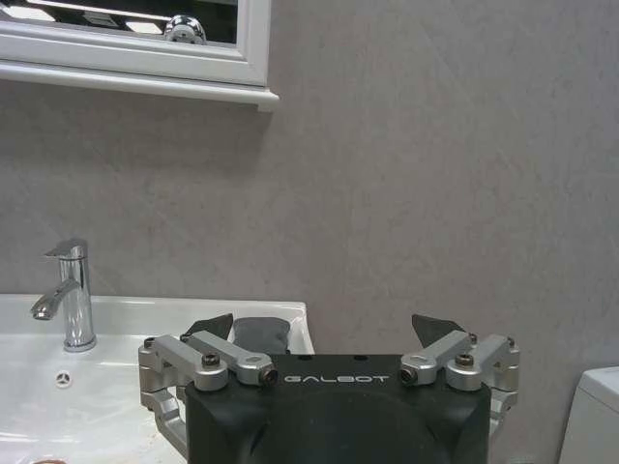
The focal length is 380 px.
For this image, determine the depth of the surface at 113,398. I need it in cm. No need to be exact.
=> 60 cm.
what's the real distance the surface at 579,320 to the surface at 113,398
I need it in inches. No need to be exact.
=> 38 in.
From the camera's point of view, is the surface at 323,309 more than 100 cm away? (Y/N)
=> N.
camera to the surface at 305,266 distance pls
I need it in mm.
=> 742 mm.
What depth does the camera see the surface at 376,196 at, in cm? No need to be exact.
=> 73 cm.
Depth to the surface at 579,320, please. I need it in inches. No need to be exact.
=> 34 in.
